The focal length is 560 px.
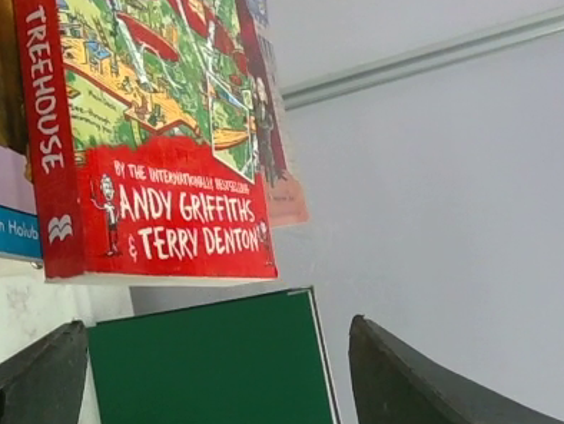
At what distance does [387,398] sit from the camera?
11.2 cm

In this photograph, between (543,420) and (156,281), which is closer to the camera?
(543,420)

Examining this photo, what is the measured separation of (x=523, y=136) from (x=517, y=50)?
0.389ft

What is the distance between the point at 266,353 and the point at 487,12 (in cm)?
52.0

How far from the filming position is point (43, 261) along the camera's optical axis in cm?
14.3

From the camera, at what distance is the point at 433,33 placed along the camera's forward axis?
31.65 inches

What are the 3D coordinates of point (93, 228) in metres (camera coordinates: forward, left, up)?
(0.143, 0.049, -0.004)

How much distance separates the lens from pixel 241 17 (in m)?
0.419

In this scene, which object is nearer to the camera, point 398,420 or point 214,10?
point 398,420

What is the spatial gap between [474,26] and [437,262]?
327mm

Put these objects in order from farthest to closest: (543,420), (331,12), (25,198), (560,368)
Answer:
(560,368) > (331,12) > (25,198) > (543,420)

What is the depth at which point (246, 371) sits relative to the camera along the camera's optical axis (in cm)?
67.0

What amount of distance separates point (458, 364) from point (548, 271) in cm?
17.6

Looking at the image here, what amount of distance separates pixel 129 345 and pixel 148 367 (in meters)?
0.039

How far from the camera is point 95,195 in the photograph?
147 mm

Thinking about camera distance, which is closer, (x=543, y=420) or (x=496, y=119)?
(x=543, y=420)

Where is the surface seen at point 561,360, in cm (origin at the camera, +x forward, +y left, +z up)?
(78.0, -37.6, -20.2)

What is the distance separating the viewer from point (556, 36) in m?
0.815

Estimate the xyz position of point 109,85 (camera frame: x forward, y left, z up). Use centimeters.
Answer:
(16.6, 5.2, 3.8)

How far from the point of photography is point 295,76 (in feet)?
2.790

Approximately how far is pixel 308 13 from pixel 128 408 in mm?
541

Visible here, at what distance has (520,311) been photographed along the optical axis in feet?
2.624

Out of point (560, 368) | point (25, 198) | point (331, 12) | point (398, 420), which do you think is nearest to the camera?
point (398, 420)
